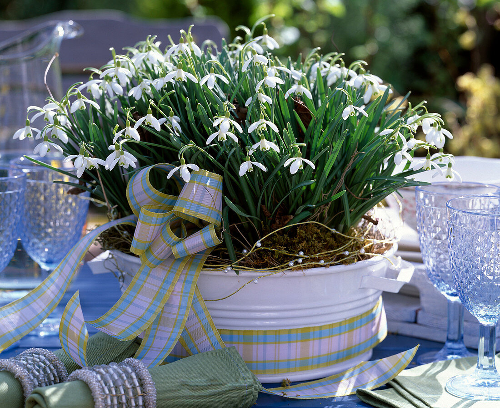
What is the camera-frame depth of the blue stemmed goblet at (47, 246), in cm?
137.4
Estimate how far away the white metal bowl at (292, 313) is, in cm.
120.1
